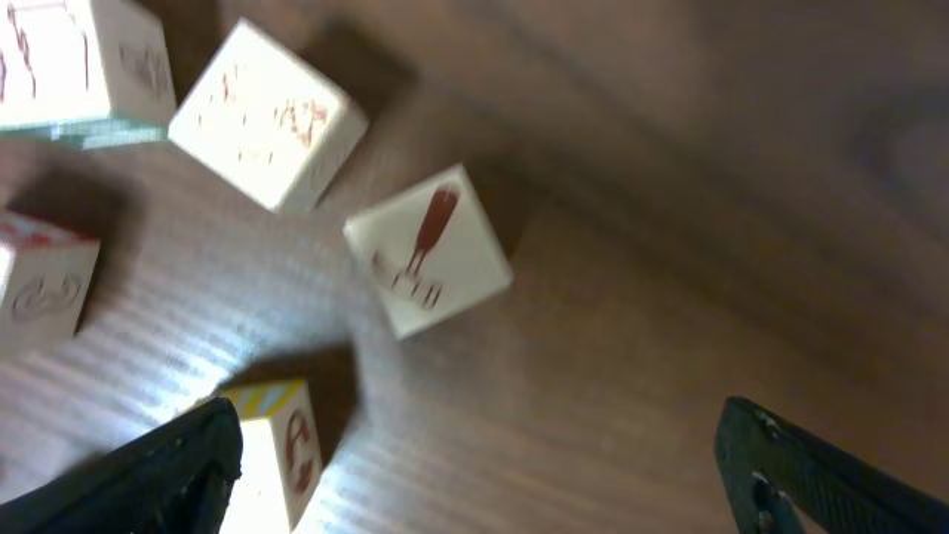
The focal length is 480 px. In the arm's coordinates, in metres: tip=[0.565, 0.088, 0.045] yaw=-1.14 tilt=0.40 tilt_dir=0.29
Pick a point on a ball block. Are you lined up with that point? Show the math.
Ball block: at (269, 123)
Spot straight below the gripper: (460, 375)
Error right in the picture ≈ -0.044 m
Error up in the picture ≈ 0.065 m
Picture right, in the arm's axes = (cos(yaw), sin(yaw)) = (cos(-1.14), sin(-1.14)) = (0.418, -0.909)
Picture up, in the arm's axes = (-sin(yaw), cos(yaw)) = (0.909, 0.418)
Move = error right · picture right + error up · picture up = -0.044 · (0.418, -0.909) + 0.065 · (0.909, 0.418) = (0.041, 0.067) m
Target = tip + move = (0.565, 0.088) + (0.041, 0.067) = (0.606, 0.155) m
Distance to move = √(0.041² + 0.067²) = 0.079 m
Lined up (within 0.02 m)? 0.079 ≥ 0.02, so no
